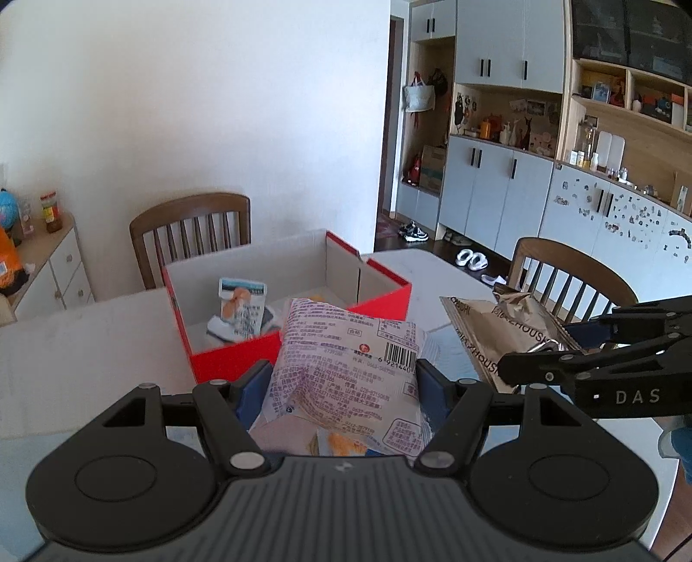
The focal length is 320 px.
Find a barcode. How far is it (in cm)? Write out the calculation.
Location: (400, 356)
Opposite edges: (385, 350), (415, 362)
Apparent size = √((415 − 385)² + (362 − 350)²) = 32 px
True size ≈ 1.5 cm
Distance = focal length × true size / apparent size = 320 × 1.5 / 32 = 15.0 cm
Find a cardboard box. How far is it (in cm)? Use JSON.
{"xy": [433, 157], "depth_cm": 263.1}
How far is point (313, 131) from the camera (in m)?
1.166
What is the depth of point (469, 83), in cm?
201.4
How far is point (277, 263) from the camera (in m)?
0.522
